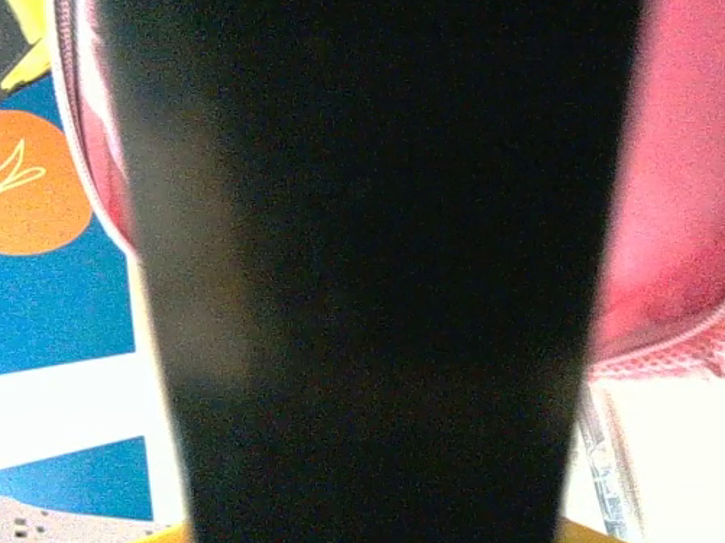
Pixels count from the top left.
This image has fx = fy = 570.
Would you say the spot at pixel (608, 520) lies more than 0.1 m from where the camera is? Yes
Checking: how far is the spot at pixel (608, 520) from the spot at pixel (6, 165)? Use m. Around 0.684 m
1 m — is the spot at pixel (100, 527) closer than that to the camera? Yes
